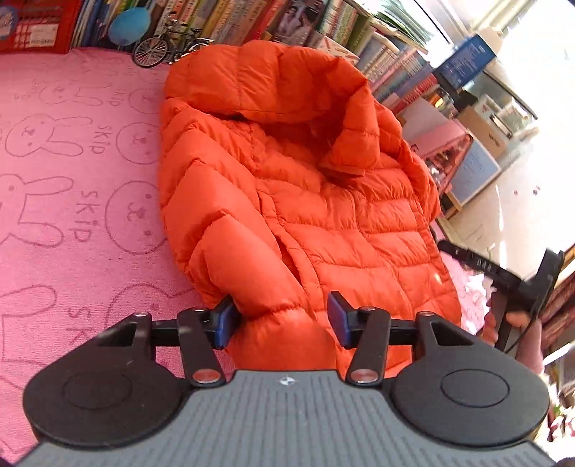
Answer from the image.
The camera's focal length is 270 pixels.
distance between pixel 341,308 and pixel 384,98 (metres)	0.733
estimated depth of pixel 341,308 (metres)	0.119
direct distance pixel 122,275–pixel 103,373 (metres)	0.125
